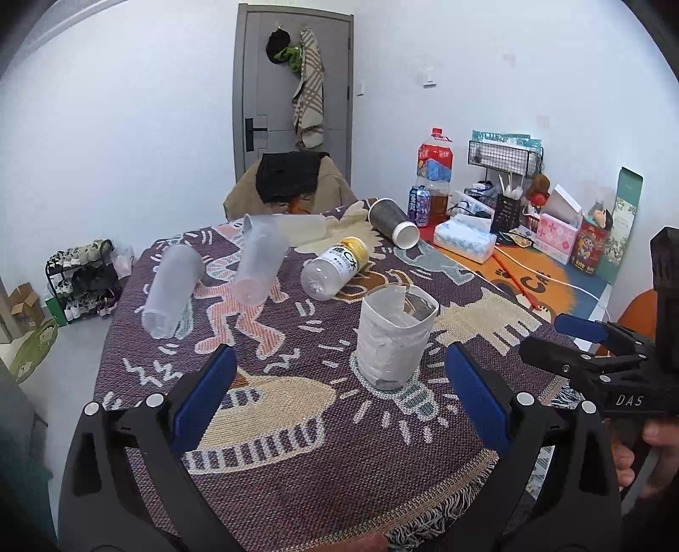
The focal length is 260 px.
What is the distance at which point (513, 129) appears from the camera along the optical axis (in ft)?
2.440

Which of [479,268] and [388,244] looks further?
[388,244]

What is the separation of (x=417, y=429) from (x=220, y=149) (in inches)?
72.33

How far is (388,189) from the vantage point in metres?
1.629

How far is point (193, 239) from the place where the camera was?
1.792 ft

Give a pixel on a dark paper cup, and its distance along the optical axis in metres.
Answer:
[393,223], 0.574 metres

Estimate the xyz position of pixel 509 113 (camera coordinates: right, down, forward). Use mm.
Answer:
(678, -632, 725)

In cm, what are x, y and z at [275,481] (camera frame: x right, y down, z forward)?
(-5.5, 18.2, 16.7)

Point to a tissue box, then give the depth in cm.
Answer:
(465,242), 54.5 cm

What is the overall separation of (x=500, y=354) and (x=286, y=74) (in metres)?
1.957

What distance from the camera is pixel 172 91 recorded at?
1.124 metres

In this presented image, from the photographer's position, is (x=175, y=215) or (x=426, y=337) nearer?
(x=426, y=337)

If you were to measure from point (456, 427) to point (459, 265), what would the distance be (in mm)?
355

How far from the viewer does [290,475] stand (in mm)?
174

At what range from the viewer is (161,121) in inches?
46.96

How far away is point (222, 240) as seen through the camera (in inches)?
22.28

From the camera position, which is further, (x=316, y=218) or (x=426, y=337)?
(x=316, y=218)

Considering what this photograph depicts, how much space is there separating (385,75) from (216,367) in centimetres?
179.7

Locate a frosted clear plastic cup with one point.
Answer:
(259, 265)

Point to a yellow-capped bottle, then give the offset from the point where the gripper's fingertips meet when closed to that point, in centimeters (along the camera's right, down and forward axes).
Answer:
(335, 268), offset (-0.5, -4.1, 25.7)

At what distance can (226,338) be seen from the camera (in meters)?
0.324
